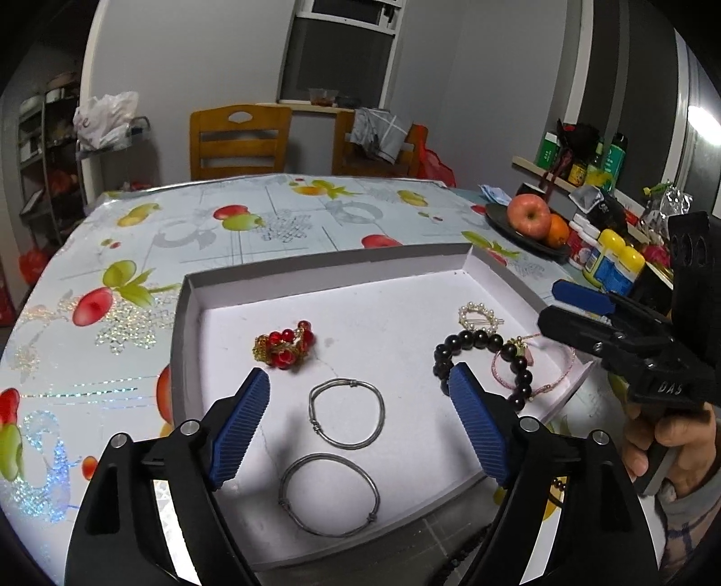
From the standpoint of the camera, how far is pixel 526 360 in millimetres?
199

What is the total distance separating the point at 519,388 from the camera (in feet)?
0.589

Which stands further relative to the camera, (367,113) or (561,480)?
(367,113)

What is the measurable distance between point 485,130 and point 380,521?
1411 mm

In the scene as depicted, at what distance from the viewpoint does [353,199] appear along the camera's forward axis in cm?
45.0

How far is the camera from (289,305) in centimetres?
22.2

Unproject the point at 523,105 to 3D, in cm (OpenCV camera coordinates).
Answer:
(68.1, -81.0, 80.4)

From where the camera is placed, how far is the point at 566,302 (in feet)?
0.607

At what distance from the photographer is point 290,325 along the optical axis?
0.206 metres

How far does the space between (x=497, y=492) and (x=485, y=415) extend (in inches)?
4.04

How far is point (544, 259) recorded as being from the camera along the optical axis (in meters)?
0.429

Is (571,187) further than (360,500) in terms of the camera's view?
Yes

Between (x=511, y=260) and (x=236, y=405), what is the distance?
1.383 feet

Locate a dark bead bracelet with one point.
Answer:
(482, 361)

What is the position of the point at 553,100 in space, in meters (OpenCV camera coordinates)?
(0.750, -0.773, 0.674)

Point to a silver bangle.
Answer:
(346, 414)

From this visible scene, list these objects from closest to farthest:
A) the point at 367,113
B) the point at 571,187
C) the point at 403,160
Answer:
1. the point at 571,187
2. the point at 367,113
3. the point at 403,160

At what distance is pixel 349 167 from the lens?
1.125 metres

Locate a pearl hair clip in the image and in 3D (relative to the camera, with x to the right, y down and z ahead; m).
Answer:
[480,317], at (0.117, 0.018, 0.254)

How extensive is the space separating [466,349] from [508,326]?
69mm

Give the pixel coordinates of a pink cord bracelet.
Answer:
(536, 368)

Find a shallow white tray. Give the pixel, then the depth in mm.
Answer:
(316, 266), 228 mm
